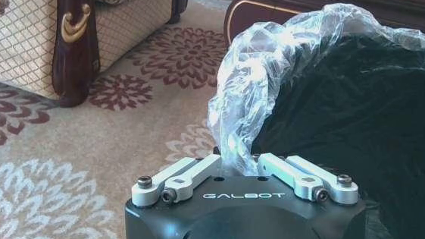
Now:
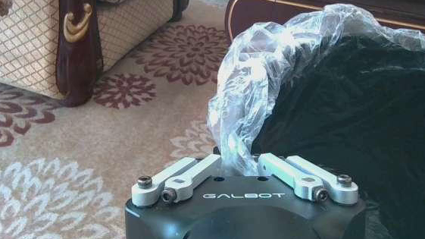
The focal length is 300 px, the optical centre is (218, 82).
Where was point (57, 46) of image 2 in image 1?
[54, 46]
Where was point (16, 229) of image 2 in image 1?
[7, 231]
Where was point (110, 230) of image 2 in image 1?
[103, 234]
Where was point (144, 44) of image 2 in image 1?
[141, 45]
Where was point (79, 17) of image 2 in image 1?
[78, 18]
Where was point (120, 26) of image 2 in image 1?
[118, 27]
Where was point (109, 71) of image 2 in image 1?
[105, 72]
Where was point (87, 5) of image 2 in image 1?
[86, 6]
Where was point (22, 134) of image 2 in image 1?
[15, 134]
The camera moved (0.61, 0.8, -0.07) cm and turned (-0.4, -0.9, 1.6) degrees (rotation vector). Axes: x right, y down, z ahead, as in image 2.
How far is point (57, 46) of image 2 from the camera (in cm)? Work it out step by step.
In image 1: (54, 46)
Lens distortion: small
Without the rotation = (54, 46) rotated by (0.4, 0.9, -1.6) degrees = (59, 49)
Disparity in y = 49 - 46 = 3 px, too small to triangulate
Depth ≈ 83.1 cm
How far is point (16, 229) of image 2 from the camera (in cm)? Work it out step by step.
In image 1: (7, 231)
Lens distortion: small
Without the rotation = (7, 231) rotated by (0.4, 0.9, -1.6) degrees = (19, 233)
Disparity in y = 233 - 229 = 4 px, too small to triangulate
Depth ≈ 61.7 cm
